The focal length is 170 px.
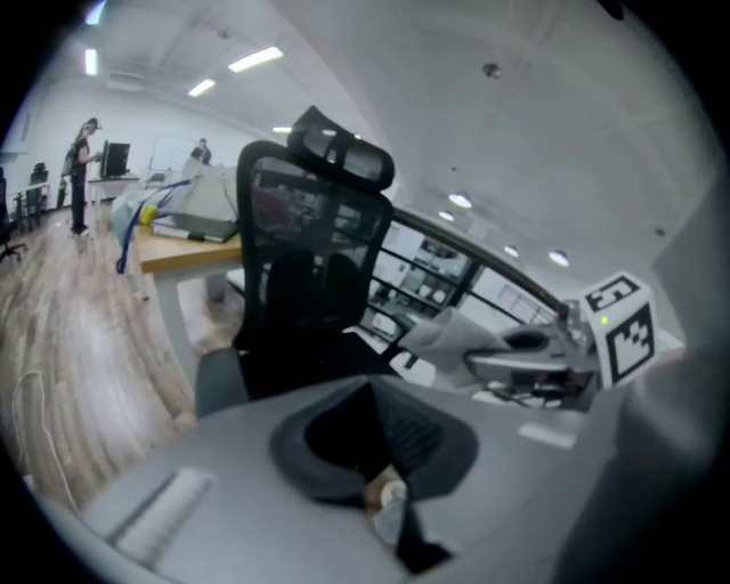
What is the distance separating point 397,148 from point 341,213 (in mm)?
3145

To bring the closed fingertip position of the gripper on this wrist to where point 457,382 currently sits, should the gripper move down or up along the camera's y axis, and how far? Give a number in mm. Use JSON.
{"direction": "down", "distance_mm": 63}

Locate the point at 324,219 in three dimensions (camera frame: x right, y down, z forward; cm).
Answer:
(-11.7, -20.8, 45.7)

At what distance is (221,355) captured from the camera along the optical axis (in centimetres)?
23.6

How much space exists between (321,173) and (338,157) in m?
0.078

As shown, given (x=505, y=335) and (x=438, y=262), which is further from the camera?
(x=438, y=262)

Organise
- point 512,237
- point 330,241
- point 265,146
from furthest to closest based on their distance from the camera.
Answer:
1. point 512,237
2. point 330,241
3. point 265,146

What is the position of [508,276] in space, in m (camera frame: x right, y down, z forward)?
(0.751, -0.086, 0.751)

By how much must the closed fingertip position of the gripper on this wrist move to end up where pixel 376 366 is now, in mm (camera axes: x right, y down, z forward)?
(34, 226, 506)

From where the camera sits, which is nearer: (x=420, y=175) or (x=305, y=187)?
(x=305, y=187)

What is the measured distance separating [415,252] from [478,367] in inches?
243.23

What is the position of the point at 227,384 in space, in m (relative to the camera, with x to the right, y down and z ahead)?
(-0.210, 0.140, 0.199)

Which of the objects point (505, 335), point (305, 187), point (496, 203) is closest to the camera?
point (505, 335)

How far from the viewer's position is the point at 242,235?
32.7cm

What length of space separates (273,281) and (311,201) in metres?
0.234

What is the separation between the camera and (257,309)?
0.393 metres

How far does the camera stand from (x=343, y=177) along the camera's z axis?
45.0cm

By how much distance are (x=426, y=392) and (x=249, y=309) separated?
439 millimetres

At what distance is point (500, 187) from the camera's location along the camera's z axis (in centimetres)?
318.7

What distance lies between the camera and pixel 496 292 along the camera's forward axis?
4879mm

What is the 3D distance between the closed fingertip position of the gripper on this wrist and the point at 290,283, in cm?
40.5

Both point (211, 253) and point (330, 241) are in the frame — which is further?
point (330, 241)

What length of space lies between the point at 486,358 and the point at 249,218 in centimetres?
48.4

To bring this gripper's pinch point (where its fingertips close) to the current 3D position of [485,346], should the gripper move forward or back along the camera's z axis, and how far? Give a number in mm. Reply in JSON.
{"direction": "forward", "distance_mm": 46}

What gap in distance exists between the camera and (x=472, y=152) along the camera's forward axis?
2.537 m

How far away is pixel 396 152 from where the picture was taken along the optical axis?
259.0 cm

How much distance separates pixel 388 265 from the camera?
543.4 centimetres
